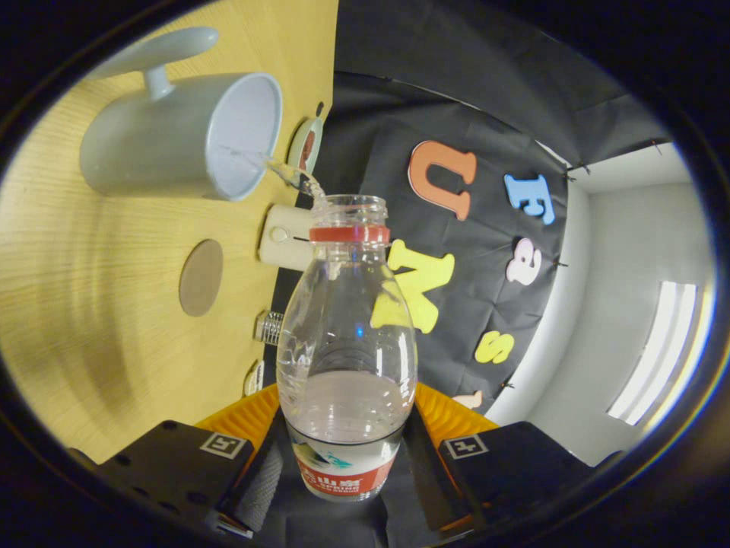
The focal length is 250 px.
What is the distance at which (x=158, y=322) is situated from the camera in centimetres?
17.0

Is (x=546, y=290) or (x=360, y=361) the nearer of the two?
(x=360, y=361)

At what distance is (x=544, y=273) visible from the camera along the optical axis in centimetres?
114.4

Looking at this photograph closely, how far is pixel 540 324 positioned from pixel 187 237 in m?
1.727

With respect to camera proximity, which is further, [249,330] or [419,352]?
[419,352]

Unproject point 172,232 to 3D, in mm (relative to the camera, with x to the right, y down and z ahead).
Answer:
(-170, -45, 172)

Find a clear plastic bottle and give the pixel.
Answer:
[345,335]

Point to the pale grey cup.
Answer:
[181, 141]

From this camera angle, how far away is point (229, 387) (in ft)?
1.326

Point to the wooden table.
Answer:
[80, 304]

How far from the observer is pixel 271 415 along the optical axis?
91 millimetres

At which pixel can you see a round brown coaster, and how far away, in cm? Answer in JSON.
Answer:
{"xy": [201, 276], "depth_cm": 24.9}

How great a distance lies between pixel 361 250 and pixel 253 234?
375mm

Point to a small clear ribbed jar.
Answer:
(268, 326)

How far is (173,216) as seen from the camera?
167mm

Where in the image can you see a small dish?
[307,144]

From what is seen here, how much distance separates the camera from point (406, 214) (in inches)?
33.97

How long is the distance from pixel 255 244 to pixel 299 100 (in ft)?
1.117

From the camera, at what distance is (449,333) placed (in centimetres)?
101.5

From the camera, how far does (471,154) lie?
0.895 meters

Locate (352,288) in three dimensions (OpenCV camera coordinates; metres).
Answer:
(-0.005, 0.006, 0.090)

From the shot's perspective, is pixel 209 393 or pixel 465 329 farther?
pixel 465 329

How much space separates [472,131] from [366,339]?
1.197 m
